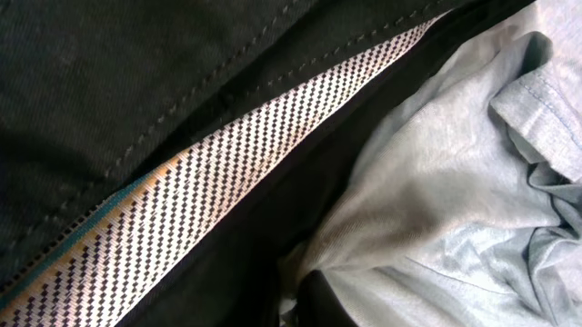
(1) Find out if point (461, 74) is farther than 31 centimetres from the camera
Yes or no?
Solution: no
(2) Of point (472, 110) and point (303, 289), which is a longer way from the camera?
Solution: point (472, 110)
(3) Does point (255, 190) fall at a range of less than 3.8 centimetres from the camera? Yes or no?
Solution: no
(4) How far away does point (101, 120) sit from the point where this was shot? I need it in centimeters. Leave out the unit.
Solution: 5.7
